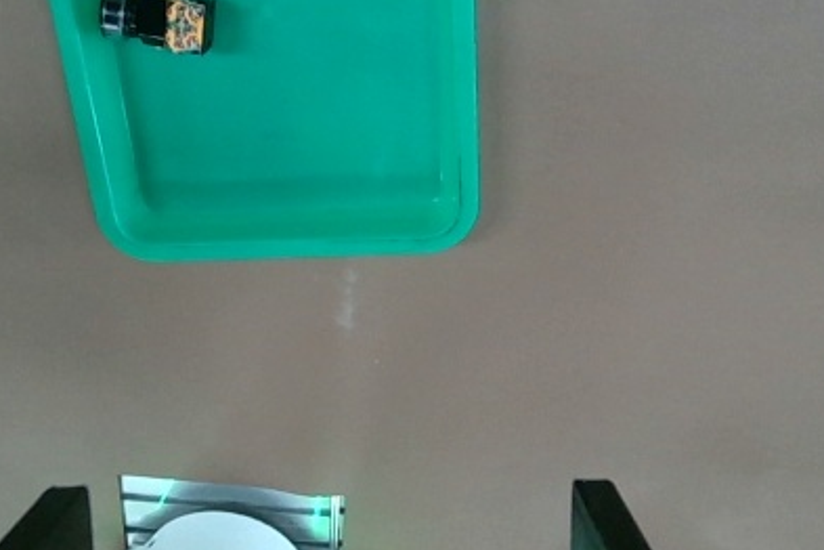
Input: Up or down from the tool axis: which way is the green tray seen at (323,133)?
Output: Up.
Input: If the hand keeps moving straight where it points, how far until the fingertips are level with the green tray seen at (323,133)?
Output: About 40.1 centimetres.
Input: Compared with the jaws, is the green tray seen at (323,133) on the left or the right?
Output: Left.
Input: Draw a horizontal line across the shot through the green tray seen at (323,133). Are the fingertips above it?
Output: No.
